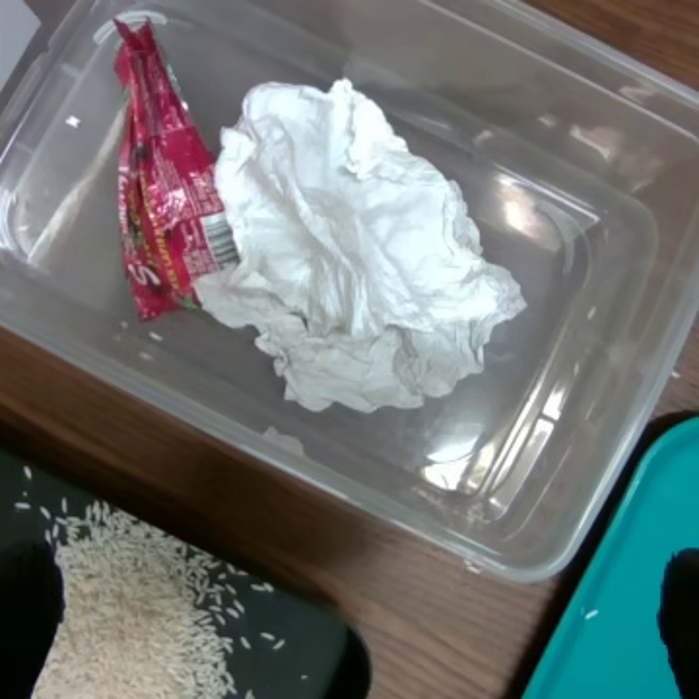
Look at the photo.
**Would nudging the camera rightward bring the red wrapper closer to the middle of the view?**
no

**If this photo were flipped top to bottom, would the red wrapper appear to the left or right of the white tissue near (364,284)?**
left

